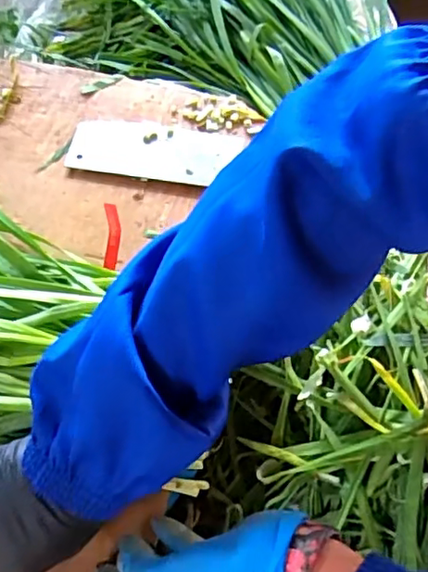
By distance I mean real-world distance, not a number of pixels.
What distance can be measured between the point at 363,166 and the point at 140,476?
20.7 centimetres

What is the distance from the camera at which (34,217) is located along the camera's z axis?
56.0 centimetres

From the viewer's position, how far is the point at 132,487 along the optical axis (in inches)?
13.20

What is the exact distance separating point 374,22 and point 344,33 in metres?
0.04

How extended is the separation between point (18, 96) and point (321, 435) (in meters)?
0.46

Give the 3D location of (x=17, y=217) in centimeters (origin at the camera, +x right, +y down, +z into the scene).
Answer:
(-18.7, -6.7, 55.6)

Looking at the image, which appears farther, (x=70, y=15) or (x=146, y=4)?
(x=70, y=15)

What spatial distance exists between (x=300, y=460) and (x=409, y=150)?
1.219 feet

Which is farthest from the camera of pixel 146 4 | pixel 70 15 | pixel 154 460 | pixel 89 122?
pixel 70 15

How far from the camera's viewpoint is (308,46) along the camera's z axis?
2.295ft

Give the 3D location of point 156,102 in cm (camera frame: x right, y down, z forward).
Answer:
(-6.3, -20.2, 63.1)

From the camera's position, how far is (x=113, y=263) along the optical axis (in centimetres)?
52.2

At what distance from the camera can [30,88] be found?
0.62m

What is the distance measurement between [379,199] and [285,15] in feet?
1.82

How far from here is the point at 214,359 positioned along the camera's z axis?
0.32 m

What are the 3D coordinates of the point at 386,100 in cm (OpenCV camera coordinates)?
(7.1, -7.7, 23.8)

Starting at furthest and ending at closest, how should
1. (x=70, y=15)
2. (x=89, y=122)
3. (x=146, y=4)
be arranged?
(x=70, y=15)
(x=146, y=4)
(x=89, y=122)

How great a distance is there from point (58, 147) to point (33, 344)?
0.904ft

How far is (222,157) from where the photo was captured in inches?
23.14

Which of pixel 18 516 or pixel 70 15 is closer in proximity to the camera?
pixel 18 516

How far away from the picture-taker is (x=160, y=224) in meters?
0.56

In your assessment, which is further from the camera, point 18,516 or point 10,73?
point 10,73

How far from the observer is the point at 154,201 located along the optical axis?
1.872 ft
